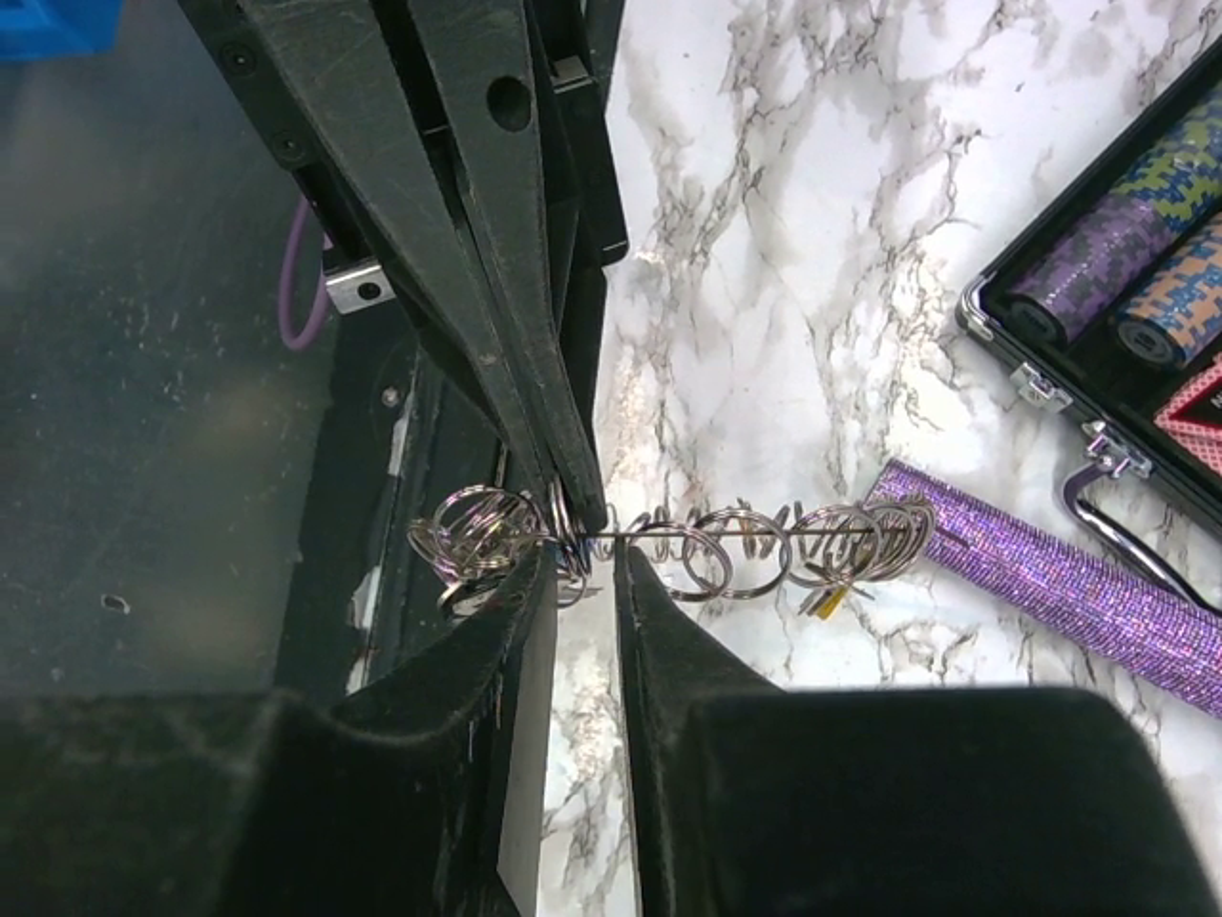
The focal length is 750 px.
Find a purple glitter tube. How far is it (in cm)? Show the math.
Location: (1121, 234)
Edge pixels: (1060, 242), (1116, 299)
Size in pixels = sqrt((1116 - 1060)^2 + (299 - 242)^2) = 80 px
Real size: about 3.8 cm
Distance from the camera = focal length * real size / size in pixels = 750 * 3.8 / 80 = 35.6 cm
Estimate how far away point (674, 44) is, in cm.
46.8
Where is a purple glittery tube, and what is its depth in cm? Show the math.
Location: (1131, 621)
Edge pixels: (1038, 620), (1076, 549)
Size in pixels = sqrt((1076 - 1038)^2 + (620 - 549)^2) = 81 px
Real size: about 3.7 cm
Distance from the camera = focal length * real size / size in pixels = 750 * 3.7 / 81 = 34.3 cm
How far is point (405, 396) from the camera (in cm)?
47.6
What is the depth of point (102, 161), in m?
0.566
